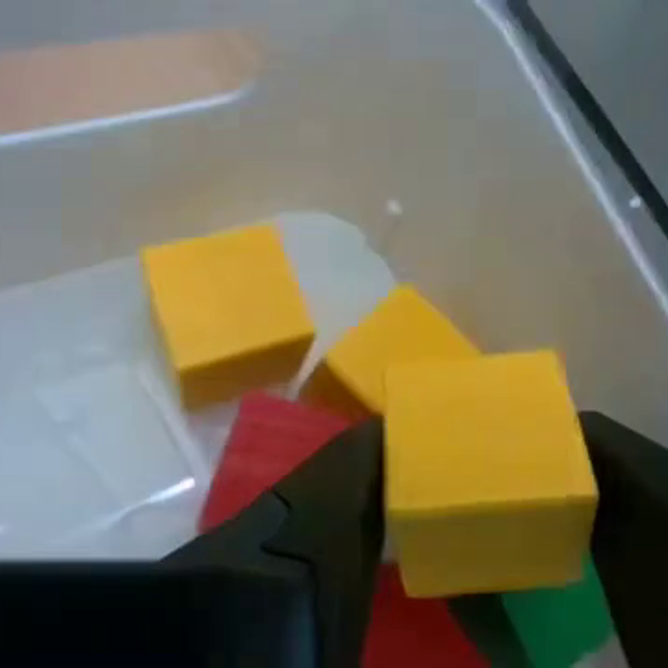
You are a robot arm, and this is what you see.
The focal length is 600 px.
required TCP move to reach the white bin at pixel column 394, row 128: left 1.7 centimetres, up 5.2 centimetres and forward 5.3 centimetres
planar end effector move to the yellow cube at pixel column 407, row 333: left 1.4 centimetres and up 0.7 centimetres
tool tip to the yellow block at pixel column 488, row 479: 2.4 centimetres
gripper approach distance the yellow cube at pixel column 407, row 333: 3.6 centimetres
